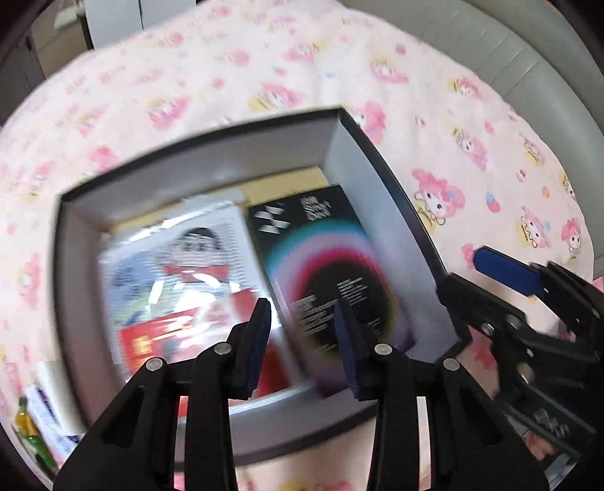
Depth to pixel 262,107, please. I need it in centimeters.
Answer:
Approximately 29.8cm.
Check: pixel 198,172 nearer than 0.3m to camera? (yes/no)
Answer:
yes
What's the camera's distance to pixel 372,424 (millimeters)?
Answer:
Its depth is about 175mm.
